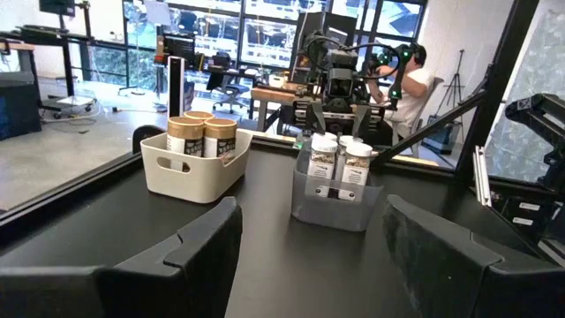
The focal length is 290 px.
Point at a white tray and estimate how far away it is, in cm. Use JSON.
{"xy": [199, 185], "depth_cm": 45.3}
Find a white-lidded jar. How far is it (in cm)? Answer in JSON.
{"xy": [346, 140], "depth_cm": 49.8}
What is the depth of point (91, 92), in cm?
363.8
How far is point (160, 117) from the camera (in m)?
3.170
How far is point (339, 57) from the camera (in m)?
0.535
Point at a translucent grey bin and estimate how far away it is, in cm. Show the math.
Pixel: (344, 213)
Edge pixels: (293, 177), (371, 215)
Span in pixels = √((371 - 293)² + (215 - 177)²) = 87 px
Actual span ≈ 13.4 cm
Distance = focal length × actual span / span in pixels = 290 × 13.4 / 87 = 44.7 cm
